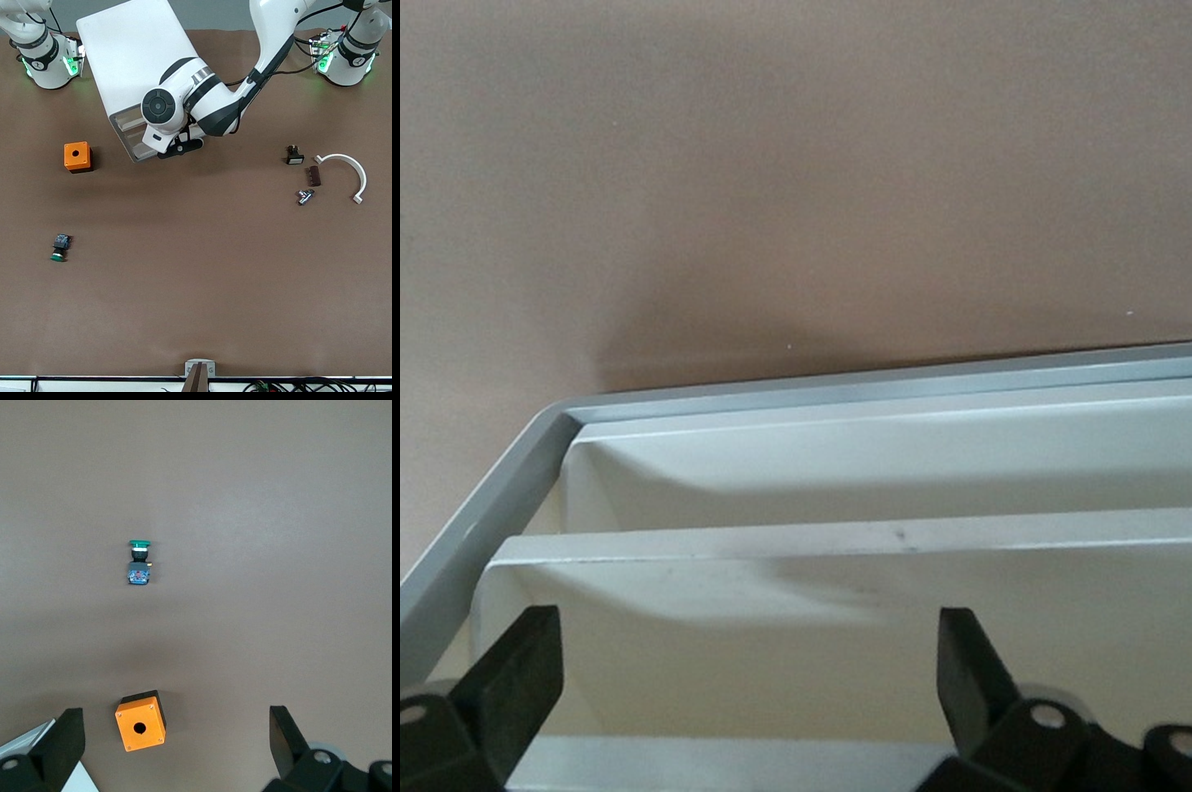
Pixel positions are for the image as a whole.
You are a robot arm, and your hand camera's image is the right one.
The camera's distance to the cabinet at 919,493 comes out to 25.1 centimetres.
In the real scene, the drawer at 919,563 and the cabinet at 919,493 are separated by 7.7 centimetres, point to point.
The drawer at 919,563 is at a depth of 17.6 centimetres.
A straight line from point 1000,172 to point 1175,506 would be 13.7 centimetres long.
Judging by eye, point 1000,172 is 21.0 centimetres from the camera.
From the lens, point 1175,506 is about 23.5 centimetres away.
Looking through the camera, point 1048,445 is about 23.3 centimetres away.
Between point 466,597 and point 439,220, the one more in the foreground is point 466,597.
